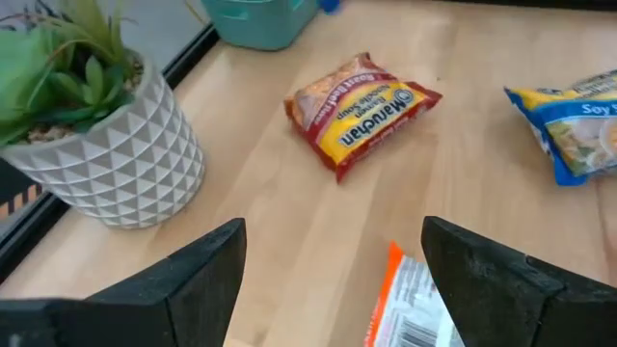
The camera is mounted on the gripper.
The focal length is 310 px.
1. How far would my fingertips travel in a straight line to get to the blue-yellow packet?
289 mm
2. how far to the potted green plant from gripper tips in each direction
Left by 155 mm / up by 9 mm / forward by 109 mm
